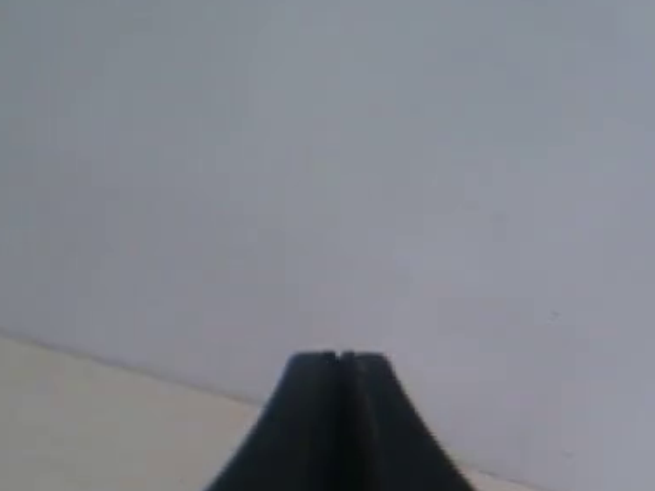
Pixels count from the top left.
[request] depth of pixel <303, 372>
Measure in m. Roughly is fine. Digits only.
[reply] 0.11
[request] Pixel <159, 118> — depth? Measure in m. Roughly is fine. Digits only.
[reply] 0.51
[request] Work out how far pixel <189, 23> is from the camera's viewpoint. Measure in m. Roughly is fine. Digits only.
[reply] 0.48
[request] How much extra distance from the camera does pixel <249, 415> have compared with pixel <643, 125>? Measure in m. Roughly is fine. Digits only.
[reply] 0.11
[request] Tell me how far into the scene pixel <636, 258> sits, measured from the camera. Measure in m. Roughly is fine. Digits only.
[reply] 0.61
[request] What's the depth of pixel <311, 187> in this frame? Measure in m. Roughly is fine. Digits only.
[reply] 0.55
[request] need distance pixel <643, 125> to pixel <249, 415>
Measure in m. Roughly is fine. Digits only.
[reply] 0.35
